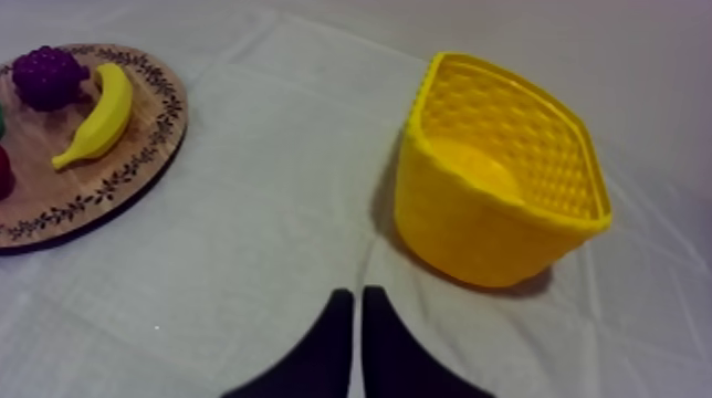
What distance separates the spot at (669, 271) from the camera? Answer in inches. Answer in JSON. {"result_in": 17.5}
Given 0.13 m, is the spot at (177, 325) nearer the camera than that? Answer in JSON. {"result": false}
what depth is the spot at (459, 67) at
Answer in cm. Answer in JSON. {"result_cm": 41.3}
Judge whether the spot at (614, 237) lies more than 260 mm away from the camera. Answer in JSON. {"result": true}
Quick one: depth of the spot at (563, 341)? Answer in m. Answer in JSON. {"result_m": 0.328}
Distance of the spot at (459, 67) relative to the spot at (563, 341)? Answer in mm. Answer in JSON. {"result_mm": 281}
